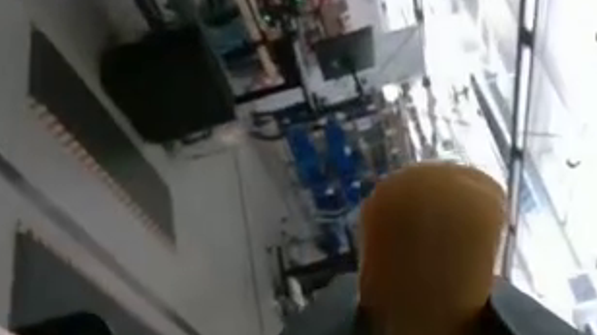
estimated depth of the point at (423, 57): 490.9 centimeters
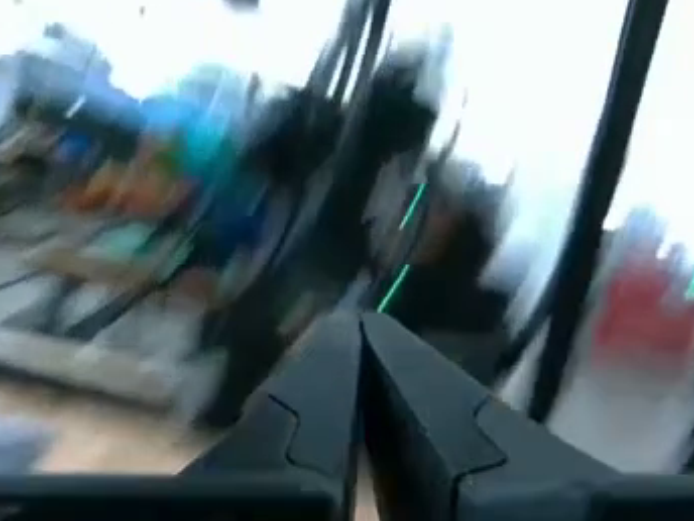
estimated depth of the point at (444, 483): 6.6 centimeters
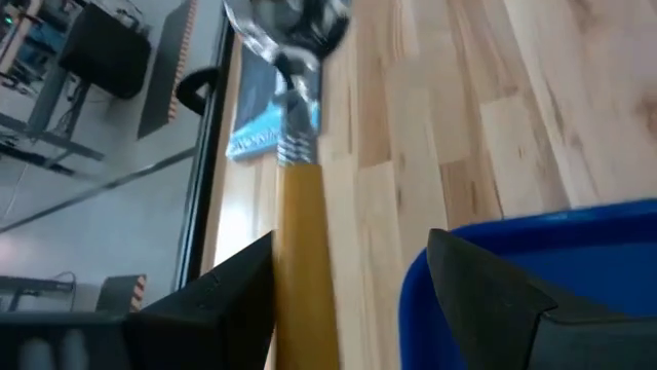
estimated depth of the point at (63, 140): 305.7 centimeters
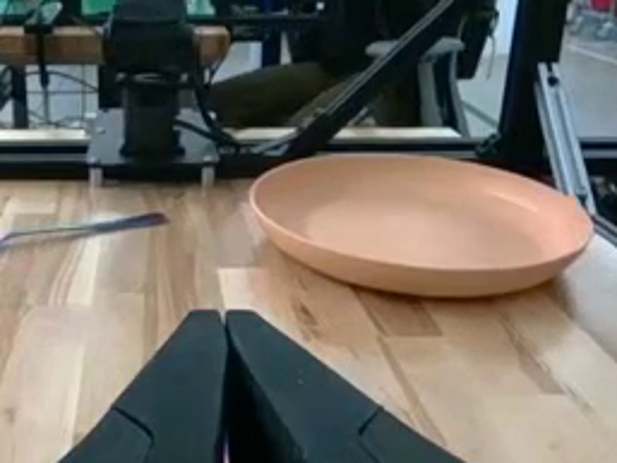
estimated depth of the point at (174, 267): 57.2 centimeters
